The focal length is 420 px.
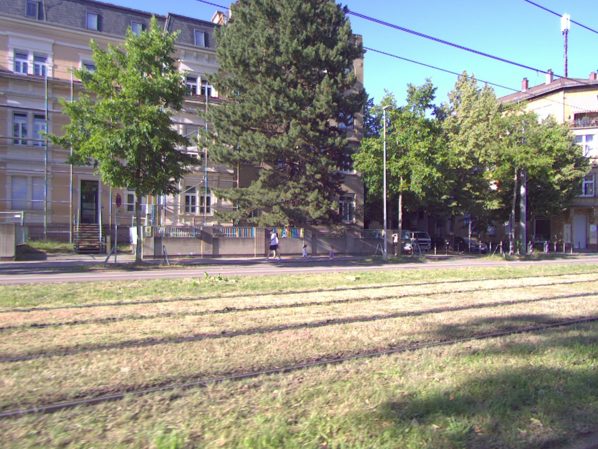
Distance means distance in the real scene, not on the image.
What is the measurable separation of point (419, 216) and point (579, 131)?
72.8ft

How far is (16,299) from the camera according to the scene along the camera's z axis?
24.6ft

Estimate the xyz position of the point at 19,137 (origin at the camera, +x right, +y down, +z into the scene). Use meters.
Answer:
(-19.43, -5.82, 27.86)

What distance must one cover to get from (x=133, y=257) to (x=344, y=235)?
14.3 metres

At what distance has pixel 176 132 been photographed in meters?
17.9

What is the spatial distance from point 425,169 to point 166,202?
1883 cm

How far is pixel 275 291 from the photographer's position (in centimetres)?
887

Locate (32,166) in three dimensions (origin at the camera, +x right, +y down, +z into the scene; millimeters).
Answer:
(-18058, -3767, 27209)

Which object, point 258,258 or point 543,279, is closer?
point 543,279

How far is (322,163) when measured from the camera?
89.3 feet

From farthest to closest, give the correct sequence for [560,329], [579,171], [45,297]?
[579,171], [45,297], [560,329]

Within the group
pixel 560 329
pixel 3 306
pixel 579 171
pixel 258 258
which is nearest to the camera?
pixel 560 329

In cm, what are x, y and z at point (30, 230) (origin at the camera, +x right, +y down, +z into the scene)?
(-1863, 35, 2774)

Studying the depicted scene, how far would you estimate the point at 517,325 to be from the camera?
621cm

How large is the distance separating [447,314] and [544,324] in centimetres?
128

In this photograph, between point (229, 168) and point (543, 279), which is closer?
point (543, 279)

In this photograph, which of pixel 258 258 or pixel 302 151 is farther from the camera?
pixel 302 151

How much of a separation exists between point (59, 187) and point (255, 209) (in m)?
15.1

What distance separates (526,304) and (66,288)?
927 cm

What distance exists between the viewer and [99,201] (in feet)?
98.3

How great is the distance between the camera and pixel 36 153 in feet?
92.0

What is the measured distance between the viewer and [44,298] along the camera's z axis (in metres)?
7.60

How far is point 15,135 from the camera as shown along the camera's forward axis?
26.9 m
